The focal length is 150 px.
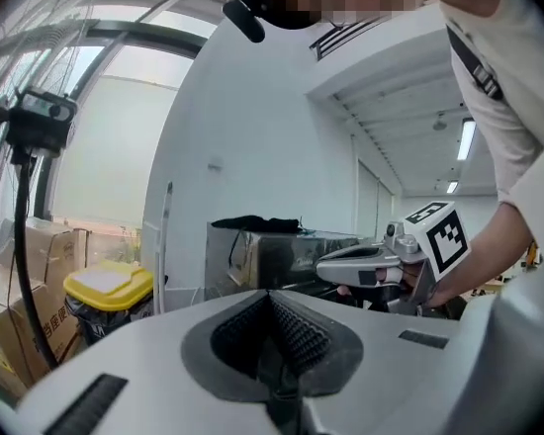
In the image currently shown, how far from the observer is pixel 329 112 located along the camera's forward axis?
167.6cm

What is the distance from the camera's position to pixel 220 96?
0.863 metres

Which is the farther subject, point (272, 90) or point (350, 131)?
point (350, 131)

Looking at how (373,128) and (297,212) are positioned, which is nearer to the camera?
(297,212)

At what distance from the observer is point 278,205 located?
118.0 cm

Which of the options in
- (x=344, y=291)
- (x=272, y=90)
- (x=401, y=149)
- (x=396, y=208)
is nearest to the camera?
(x=344, y=291)

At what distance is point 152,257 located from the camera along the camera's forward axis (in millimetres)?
699

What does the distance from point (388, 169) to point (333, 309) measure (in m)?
4.542

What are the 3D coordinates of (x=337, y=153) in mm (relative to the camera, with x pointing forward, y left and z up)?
(1755, -843, 820)

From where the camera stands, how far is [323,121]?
1.579 metres

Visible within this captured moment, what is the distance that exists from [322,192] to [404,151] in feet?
8.738

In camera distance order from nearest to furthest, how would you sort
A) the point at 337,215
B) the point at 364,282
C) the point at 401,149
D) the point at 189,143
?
the point at 364,282 < the point at 189,143 < the point at 337,215 < the point at 401,149

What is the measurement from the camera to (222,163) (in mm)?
908

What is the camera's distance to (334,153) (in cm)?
171.3

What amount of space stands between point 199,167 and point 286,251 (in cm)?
81.2

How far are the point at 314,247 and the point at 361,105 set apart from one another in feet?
7.997

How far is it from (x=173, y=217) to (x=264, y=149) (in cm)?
79.5

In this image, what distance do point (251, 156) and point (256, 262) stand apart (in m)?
0.949

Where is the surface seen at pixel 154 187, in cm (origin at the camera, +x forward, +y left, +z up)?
(68.9, 63.5, 16.3)

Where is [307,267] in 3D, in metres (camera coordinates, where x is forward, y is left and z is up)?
(0.294, -0.071, -0.102)

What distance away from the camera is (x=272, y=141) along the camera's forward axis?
113.7 cm

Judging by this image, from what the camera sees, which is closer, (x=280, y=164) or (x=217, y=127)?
(x=217, y=127)

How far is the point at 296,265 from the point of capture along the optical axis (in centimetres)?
27.8
